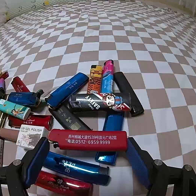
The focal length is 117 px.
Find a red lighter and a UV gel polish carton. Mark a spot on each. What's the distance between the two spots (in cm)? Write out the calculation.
Red lighter: pixel (88, 139), depth ≈ 10.8 cm
UV gel polish carton: pixel (30, 134), depth ≈ 13.4 cm
Offset across the image ≈ 7.4 cm
Depth offset = 13.4 - 10.8 = 2.6 cm
Total distance = √(offset across the image² + depth offset²) = √(7.4² + 2.6²) = 7.8 cm
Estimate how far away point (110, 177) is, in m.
0.12
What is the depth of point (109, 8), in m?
0.43
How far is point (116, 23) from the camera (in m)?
0.31
